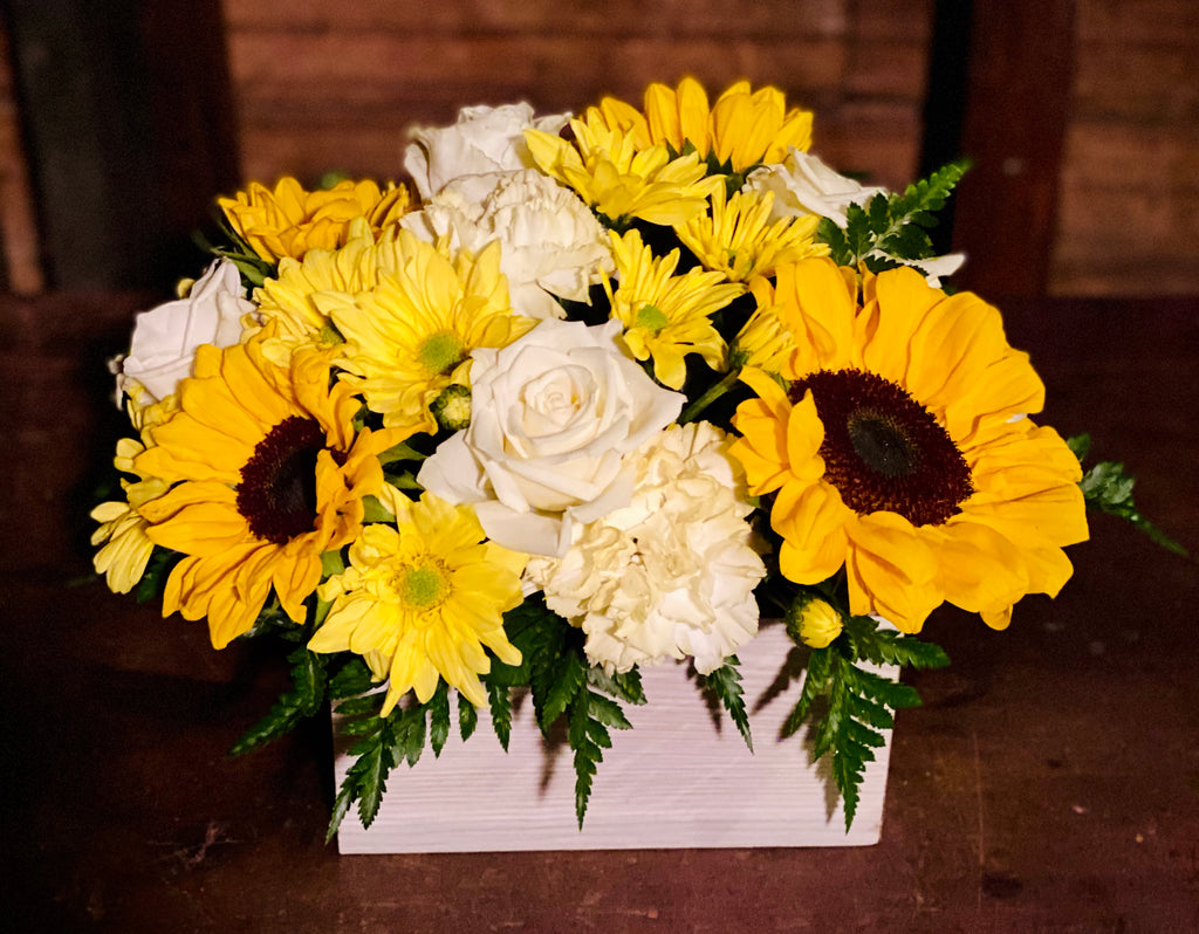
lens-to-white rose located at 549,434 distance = 50 centimetres
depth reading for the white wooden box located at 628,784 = 59 centimetres
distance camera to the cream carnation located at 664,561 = 51 centimetres
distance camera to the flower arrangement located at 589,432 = 50 centimetres
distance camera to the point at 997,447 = 55 centimetres
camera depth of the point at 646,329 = 52 centimetres
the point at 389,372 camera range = 52 centimetres
